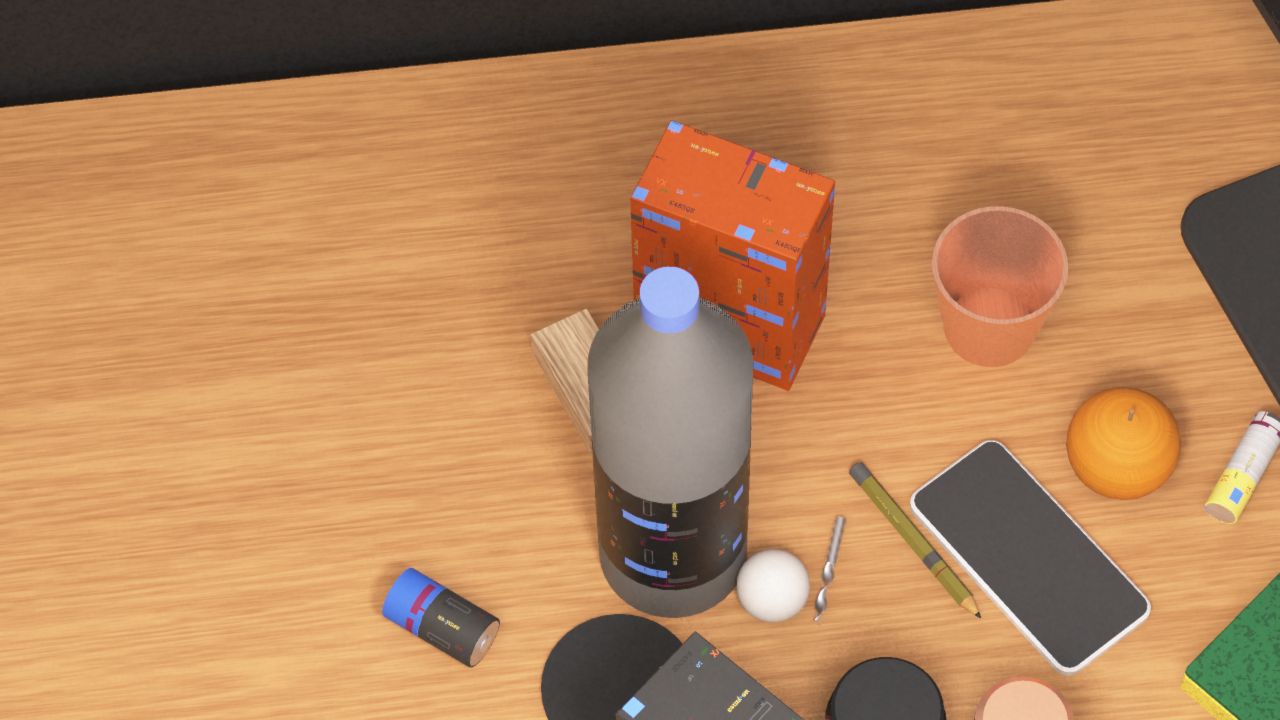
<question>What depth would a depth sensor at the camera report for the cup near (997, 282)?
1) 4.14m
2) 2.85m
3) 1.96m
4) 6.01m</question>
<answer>3)</answer>
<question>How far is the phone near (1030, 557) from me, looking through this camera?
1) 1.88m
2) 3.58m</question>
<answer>1)</answer>
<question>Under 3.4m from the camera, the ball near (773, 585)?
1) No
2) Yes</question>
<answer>2)</answer>
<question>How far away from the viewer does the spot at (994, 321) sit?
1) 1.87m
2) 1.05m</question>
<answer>1)</answer>
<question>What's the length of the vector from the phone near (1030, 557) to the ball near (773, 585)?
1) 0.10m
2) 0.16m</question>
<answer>2)</answer>
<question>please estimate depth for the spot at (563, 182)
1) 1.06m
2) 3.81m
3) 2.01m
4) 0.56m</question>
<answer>3)</answer>
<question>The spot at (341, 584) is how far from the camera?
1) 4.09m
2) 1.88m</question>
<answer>2)</answer>
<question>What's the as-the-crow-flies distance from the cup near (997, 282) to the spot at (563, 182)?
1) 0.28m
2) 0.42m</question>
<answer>1)</answer>
